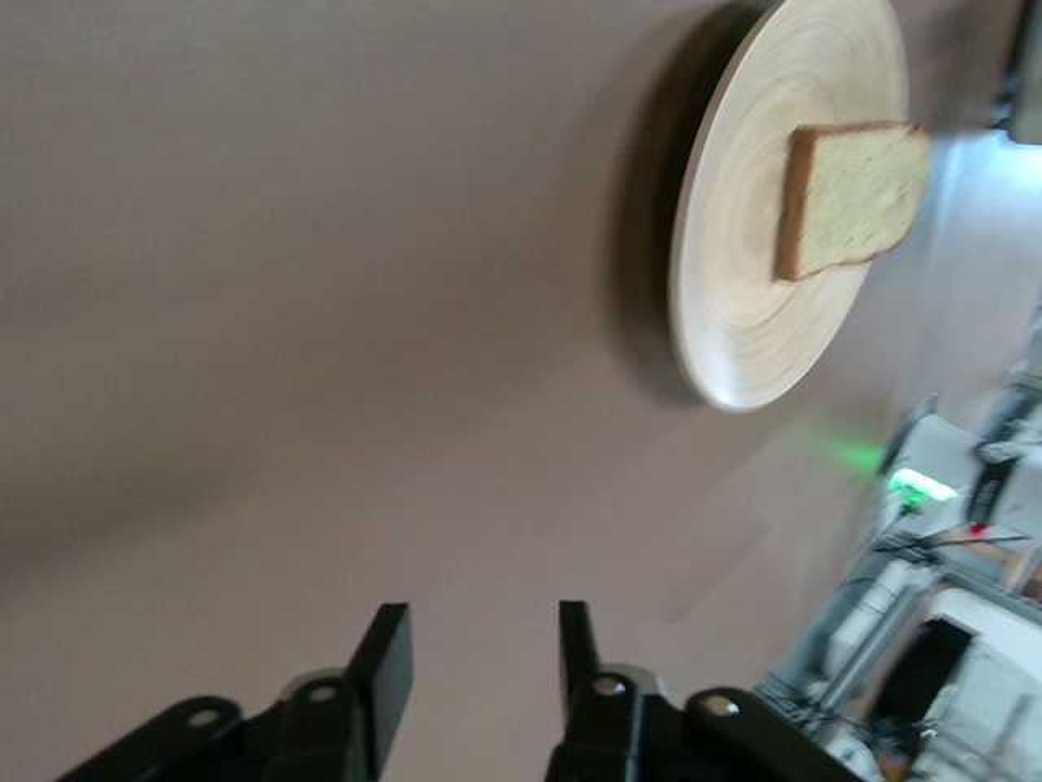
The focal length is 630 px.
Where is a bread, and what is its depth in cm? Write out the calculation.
Location: (855, 180)
Endpoints: (845, 264), (863, 124)
Apparent span = √((863 − 845)² + (264 − 124)²) = 141 px
True span ≈ 11.4 cm
Depth = focal length × true span ÷ apparent span = 630 × 11.4 ÷ 141 = 50.9 cm
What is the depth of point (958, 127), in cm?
72.1
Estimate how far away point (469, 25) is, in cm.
27.9
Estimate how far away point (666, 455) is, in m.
0.524
